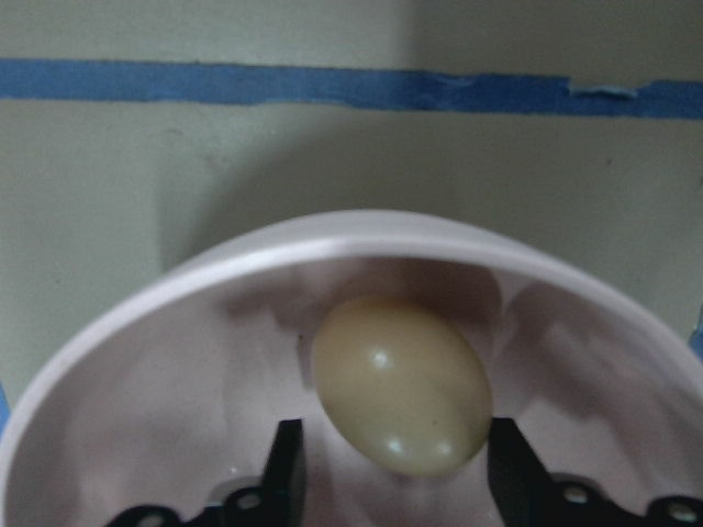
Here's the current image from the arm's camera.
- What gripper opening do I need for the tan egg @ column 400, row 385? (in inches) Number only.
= 2.0
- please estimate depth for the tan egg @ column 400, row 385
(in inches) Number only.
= 4.9
